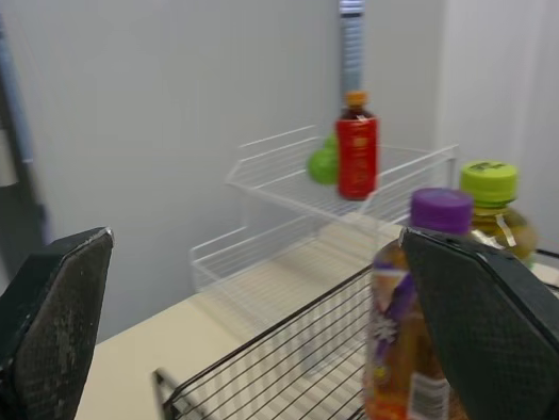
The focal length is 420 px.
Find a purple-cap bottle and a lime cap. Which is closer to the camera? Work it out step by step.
Purple-cap bottle: pixel (439, 209), depth ~ 20.6 cm
Lime cap: pixel (491, 180), depth ~ 24.0 cm
Comparison: 20.6 < 24.0
Answer: purple-cap bottle
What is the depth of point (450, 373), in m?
0.082
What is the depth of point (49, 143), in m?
0.622
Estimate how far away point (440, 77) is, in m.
0.864
